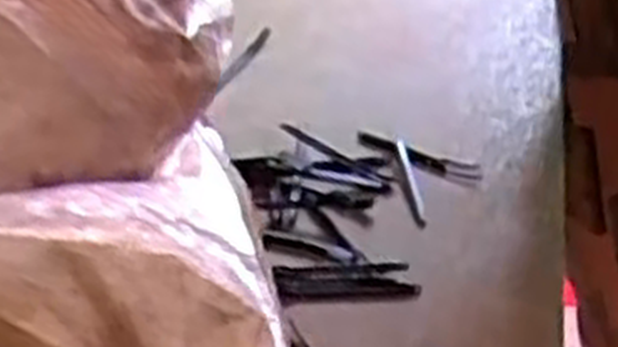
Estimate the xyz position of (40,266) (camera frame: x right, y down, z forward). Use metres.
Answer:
(-0.106, 0.037, 0.516)

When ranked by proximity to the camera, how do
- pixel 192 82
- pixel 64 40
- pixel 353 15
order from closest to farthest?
pixel 64 40, pixel 192 82, pixel 353 15

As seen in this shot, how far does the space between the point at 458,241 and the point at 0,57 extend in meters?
0.273

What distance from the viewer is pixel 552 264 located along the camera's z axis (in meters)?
0.689

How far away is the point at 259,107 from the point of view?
33.40 inches

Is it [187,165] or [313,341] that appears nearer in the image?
[313,341]

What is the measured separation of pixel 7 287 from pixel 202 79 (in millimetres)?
210

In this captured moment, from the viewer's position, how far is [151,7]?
2.149 ft

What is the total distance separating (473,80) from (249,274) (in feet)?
0.794

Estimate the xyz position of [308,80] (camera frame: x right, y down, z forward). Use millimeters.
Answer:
(0, -64, 867)

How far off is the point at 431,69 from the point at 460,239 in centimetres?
16.3

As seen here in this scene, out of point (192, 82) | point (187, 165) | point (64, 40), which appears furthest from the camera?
point (187, 165)

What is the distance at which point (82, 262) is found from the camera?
20.84 inches

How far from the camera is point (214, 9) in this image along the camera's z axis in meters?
0.705

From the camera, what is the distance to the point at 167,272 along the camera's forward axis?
559 millimetres

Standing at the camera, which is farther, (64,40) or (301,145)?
(301,145)

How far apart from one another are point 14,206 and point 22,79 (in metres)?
0.070

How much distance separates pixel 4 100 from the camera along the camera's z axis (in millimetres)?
574

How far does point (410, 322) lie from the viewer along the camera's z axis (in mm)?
654

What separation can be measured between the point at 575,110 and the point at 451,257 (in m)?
0.218

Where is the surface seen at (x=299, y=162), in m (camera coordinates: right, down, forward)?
(-0.005, -0.007, 0.777)

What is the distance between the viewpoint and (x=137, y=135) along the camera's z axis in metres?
0.651

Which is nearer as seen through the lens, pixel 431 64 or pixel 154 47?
pixel 154 47
